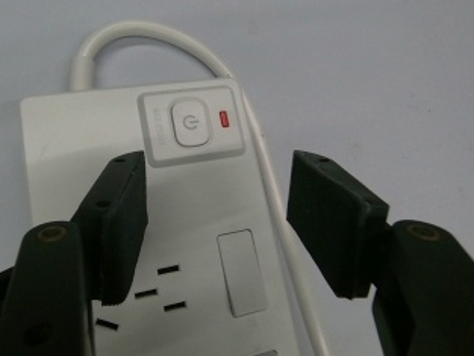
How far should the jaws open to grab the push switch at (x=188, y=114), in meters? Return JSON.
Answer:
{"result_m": 0.014}
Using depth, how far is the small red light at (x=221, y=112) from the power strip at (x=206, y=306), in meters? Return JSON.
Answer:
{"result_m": 0.072}
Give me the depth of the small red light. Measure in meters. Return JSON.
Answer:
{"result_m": 0.129}
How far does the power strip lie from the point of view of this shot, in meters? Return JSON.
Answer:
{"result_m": 0.115}
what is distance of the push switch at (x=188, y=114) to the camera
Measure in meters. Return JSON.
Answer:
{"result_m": 0.126}
